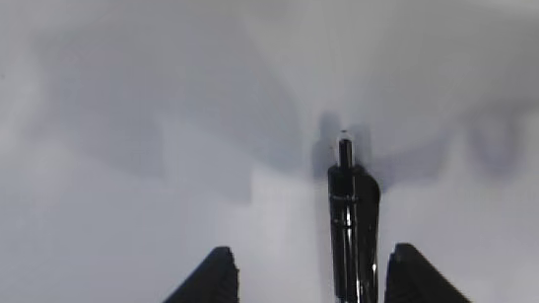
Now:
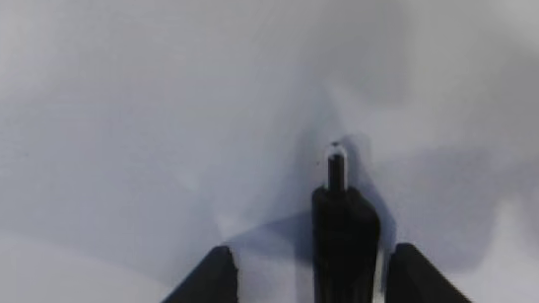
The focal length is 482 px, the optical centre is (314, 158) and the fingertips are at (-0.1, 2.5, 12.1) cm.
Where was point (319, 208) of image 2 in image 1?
[333, 181]
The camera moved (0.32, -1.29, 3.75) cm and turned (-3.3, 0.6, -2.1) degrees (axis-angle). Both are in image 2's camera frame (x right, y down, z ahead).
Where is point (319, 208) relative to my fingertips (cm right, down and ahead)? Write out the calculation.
Match in image 1: (333, 181)
Lens distortion: small
Without the rotation = (333, 181) rotated by (3.3, -0.6, 2.1) degrees = (328, 154)
Disparity in y = 154 - 208 = -54 px
Pixels from centre = 154 - 158 = -4 px
Depth = (focal length · move down - pixels from centre · move ahead) / disparity = (482 · (-1.29) - (-4) · 3.75) / (-54) = (-621.78 - (-15)) / (-54) = -606.78 / (-54) = 11.2 cm
Right of the camera = (x - centre x) · depth / focal length = (319 - 314) · 11.2 / 482 = 0.1 cm
Down from the camera = (y - centre y) · depth / focal length = (208 - 158) · 11.2 / 482 = 1.2 cm
Offset = (right, down, depth) - fingertips = (0.1, 1.2, 11.2) - (-0.1, 2.5, 12.1) = (0.2, -1.3, -0.9) cm
Would the fingertips close on that exact spot? maybe
